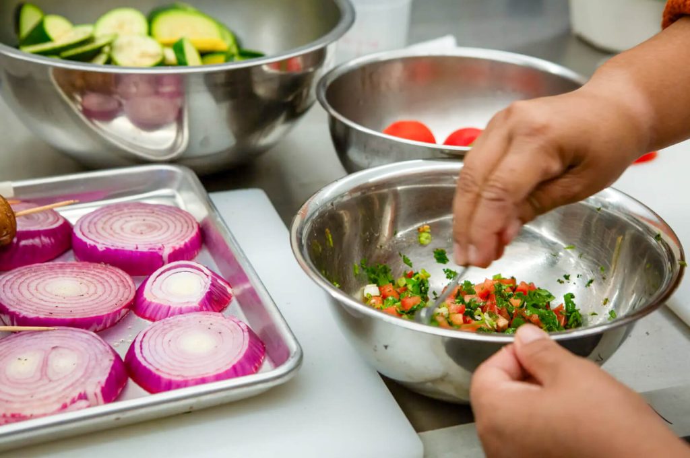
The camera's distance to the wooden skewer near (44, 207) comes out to 85.1 cm.
